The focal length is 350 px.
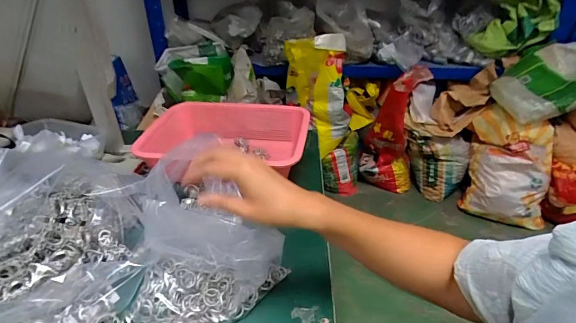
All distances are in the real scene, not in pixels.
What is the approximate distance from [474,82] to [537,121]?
35.5 cm

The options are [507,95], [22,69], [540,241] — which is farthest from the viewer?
[22,69]

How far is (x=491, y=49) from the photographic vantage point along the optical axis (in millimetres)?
1791

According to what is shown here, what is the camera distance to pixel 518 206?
62.25 inches

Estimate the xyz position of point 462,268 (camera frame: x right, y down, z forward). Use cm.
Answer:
(18.0, 11.0, 35.7)

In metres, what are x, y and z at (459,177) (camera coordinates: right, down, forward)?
(0.885, 0.082, 1.788)

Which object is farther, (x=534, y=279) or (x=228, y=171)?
(x=228, y=171)

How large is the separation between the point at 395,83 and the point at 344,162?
0.47m

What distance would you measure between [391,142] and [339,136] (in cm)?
25.7

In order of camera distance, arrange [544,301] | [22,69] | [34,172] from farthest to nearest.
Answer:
[22,69] → [34,172] → [544,301]

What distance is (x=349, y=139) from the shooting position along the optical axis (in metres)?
1.82

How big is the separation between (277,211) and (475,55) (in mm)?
1871

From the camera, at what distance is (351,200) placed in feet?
6.19

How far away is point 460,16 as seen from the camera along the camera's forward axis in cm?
180.1

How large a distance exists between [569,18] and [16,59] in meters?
2.93

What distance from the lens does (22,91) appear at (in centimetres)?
220.3

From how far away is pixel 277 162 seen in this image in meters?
0.56

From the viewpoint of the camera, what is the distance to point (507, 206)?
62.71 inches

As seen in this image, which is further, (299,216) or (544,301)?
(299,216)

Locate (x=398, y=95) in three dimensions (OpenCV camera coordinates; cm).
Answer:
(48.9, -29.1, 152.8)

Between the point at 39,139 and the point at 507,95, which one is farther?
the point at 507,95

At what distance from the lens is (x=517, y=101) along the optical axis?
1486 millimetres

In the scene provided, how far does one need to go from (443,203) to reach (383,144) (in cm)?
46.1
